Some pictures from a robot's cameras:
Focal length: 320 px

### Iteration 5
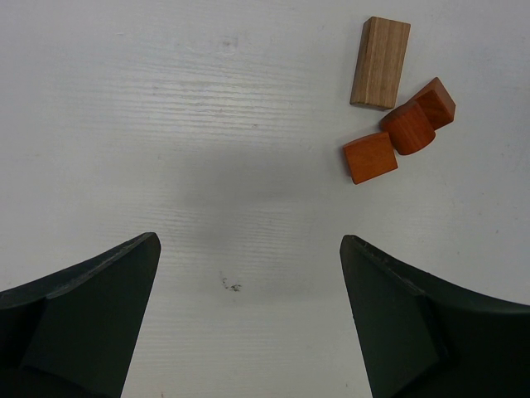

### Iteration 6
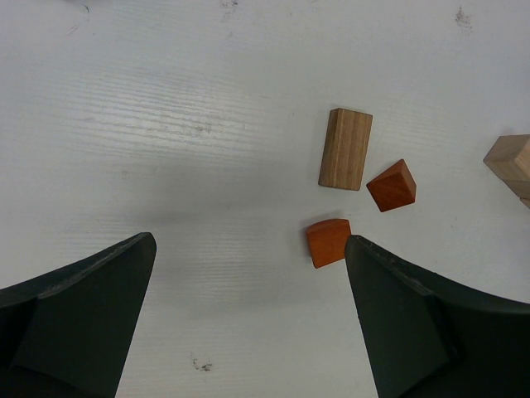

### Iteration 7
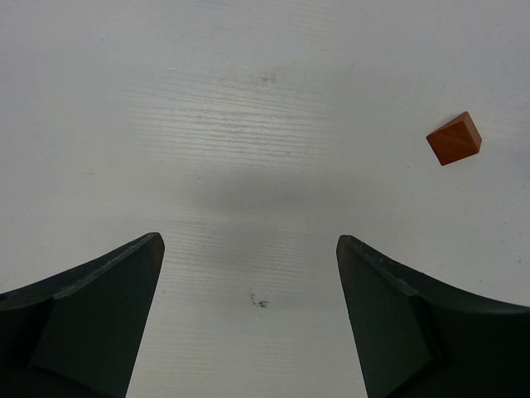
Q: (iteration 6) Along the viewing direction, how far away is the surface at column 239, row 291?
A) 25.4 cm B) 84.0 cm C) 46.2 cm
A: A
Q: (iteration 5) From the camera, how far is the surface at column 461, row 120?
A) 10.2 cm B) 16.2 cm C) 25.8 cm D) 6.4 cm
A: C
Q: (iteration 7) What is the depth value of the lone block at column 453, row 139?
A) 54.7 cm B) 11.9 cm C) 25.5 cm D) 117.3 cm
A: C
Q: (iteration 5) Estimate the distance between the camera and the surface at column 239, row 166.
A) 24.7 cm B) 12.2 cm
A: A
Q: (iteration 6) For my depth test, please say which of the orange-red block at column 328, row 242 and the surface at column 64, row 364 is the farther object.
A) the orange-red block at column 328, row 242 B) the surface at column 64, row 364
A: A
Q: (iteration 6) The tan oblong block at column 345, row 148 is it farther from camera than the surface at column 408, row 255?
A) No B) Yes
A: A
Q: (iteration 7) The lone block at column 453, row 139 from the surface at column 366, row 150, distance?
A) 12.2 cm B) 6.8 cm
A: B
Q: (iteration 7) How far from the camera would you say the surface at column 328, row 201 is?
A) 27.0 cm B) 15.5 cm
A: A
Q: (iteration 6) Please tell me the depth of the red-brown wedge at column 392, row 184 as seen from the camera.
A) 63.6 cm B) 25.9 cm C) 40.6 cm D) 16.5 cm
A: B
